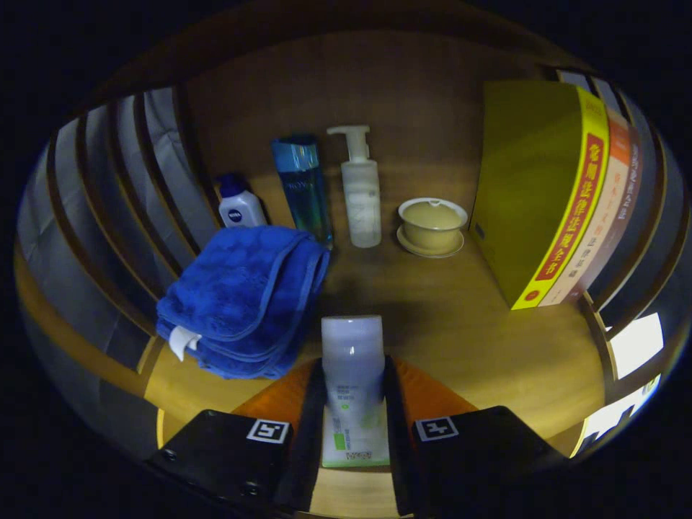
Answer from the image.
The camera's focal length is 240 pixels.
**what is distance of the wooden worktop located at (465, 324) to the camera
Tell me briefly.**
22.4 centimeters from the camera.

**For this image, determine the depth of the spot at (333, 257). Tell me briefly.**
Depth: 33.8 centimeters.

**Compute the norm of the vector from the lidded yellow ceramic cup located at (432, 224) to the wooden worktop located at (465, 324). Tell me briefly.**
14.4 centimeters

